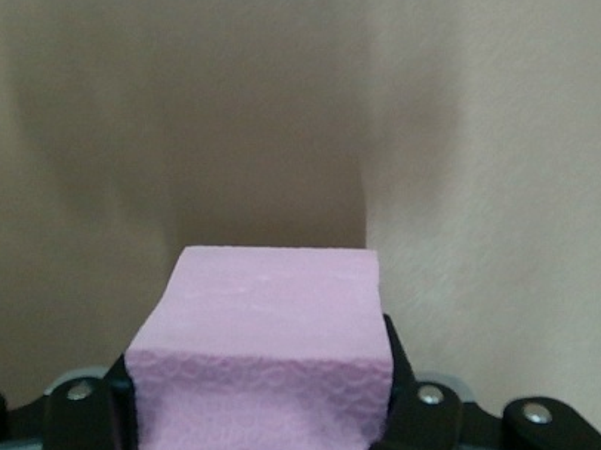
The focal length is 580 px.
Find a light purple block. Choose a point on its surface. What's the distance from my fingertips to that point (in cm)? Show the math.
Where the fingertips would meet: at (272, 360), depth ≈ 16.4 cm
Light purple block: at (259, 363), depth ≈ 11.7 cm
Ahead = object depth − fingertip depth = 11.7 − 16.4 = -4.7 cm
Right of the fingertips ≈ 0.0 cm
Down from the fingertips ≈ -1.7 cm
Total distance = √(ahead² + right² + down²) = √((-4.7)² + 0.0² + (-1.7)²) = 5.0 cm
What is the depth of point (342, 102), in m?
0.185
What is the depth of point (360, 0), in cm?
17.9
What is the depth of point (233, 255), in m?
0.166
